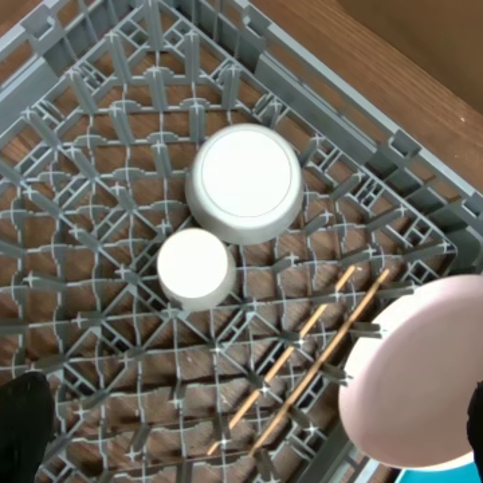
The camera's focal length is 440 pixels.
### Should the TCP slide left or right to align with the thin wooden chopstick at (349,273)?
right

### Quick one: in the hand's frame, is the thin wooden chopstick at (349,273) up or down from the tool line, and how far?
16.5 cm down

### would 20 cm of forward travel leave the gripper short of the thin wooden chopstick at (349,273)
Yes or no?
yes

